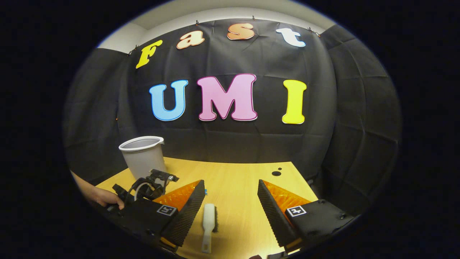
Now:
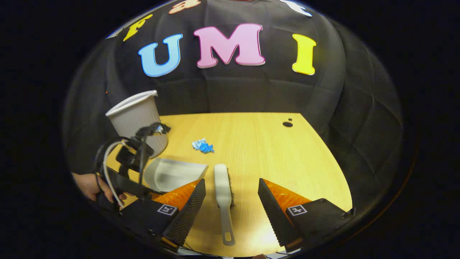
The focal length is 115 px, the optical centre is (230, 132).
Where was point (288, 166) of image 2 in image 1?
hidden
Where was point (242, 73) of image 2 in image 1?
[237, 128]
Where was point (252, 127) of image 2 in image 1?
[243, 177]
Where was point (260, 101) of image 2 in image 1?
[252, 152]
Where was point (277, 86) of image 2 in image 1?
[268, 138]
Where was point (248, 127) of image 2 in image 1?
[239, 176]
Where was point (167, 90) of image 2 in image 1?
[173, 136]
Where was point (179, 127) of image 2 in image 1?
[180, 170]
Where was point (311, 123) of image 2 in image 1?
[302, 167]
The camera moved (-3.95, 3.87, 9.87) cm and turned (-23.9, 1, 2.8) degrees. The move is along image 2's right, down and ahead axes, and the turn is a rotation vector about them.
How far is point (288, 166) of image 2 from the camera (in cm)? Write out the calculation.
Same point in image 1: hidden, so can't triangulate
Estimated depth ≈ 32.2 cm
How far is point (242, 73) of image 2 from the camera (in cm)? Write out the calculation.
Same point in image 1: (237, 128)
Lens distortion: too large to triangulate
Estimated depth ≈ 52.6 cm
